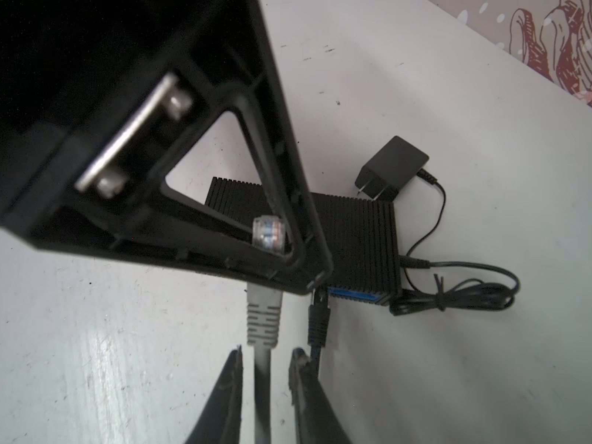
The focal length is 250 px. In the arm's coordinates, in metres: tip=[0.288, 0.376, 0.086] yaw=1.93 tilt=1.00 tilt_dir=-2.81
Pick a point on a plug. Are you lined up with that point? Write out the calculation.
Plug: pixel (268, 234)
Where the gripper would land if lowered vertically: (264, 360)
Gap right in the picture ≈ 0.001 m
Gap up in the picture ≈ 0.034 m
Picture right, in the arm's axes = (cos(yaw), sin(yaw)) = (cos(1.93), sin(1.93)) = (-0.352, 0.936)
Picture up, in the arm's axes = (-sin(yaw), cos(yaw)) = (-0.936, -0.352)
Move = gap right × picture right + gap up × picture up = 0.001 × (-0.352, 0.936) + 0.034 × (-0.936, -0.352) = (-0.032, -0.011) m
New position = tip + move = (0.288, 0.376) + (-0.032, -0.011) = (0.256, 0.365) m
Length of the move = √((-0.032)² + (-0.011)²) = 0.034 m
Lined up (within 0.02 m)? 0.034 ≥ 0.02, so no
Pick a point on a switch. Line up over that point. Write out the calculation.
Switch: pixel (355, 230)
Where the gripper would land if lowered vertically: (264, 360)
Gap right in the picture ≈ 0.067 m
Gap up in the picture ≈ 0.077 m
Picture right, in the arm's axes = (cos(yaw), sin(yaw)) = (cos(1.93), sin(1.93)) = (-0.352, 0.936)
Picture up, in the arm's axes = (-sin(yaw), cos(yaw)) = (-0.936, -0.352)
Move = gap right × picture right + gap up × picture up = 0.067 × (-0.352, 0.936) + 0.077 × (-0.936, -0.352) = (-0.096, 0.036) m
New position = tip + move = (0.288, 0.376) + (-0.096, 0.036) = (0.192, 0.412) m
Length of the move = √((-0.096)² + 0.036²) = 0.103 m
Lined up to begin with (within 0.02 m)? 0.103 ≥ 0.02, so no
